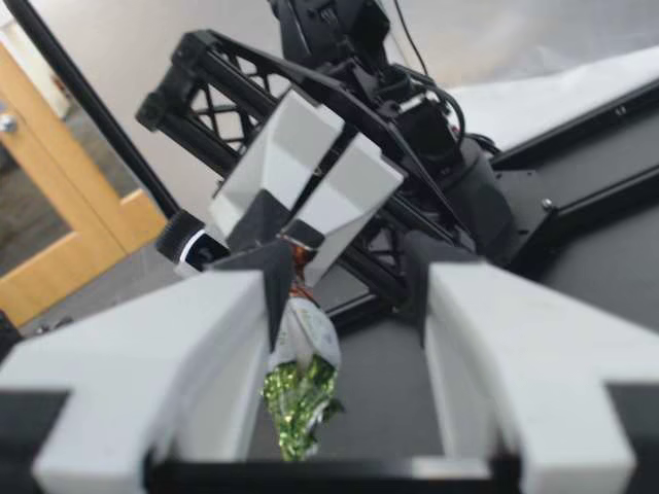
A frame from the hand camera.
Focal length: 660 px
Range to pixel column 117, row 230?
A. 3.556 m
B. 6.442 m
A
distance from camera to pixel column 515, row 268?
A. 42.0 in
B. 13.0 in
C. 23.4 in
C
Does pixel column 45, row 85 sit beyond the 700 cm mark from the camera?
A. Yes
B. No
B
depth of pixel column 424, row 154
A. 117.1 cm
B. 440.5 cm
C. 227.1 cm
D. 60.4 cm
D
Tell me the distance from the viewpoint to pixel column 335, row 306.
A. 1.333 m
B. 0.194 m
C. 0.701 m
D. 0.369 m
C
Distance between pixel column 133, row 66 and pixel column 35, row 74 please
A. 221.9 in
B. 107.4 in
B
